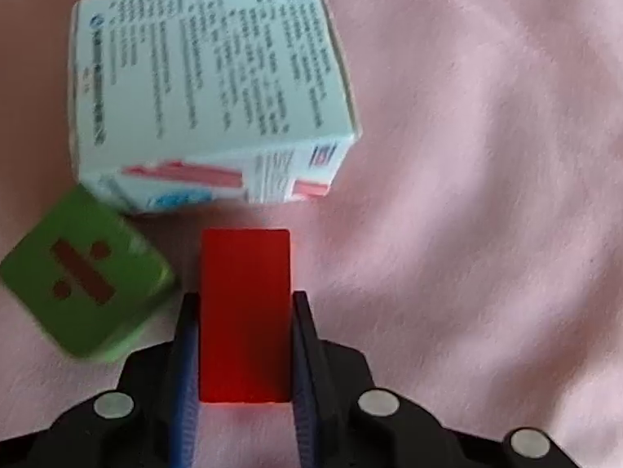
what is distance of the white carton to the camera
9.5 centimeters
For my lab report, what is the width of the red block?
2.0 centimeters
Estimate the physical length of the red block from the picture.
3.8 centimeters
